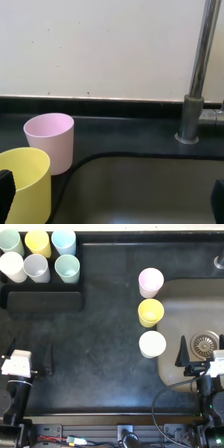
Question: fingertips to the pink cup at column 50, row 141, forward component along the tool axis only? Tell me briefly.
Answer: Something like 6.5 inches.

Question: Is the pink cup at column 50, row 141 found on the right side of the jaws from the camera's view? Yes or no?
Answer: no

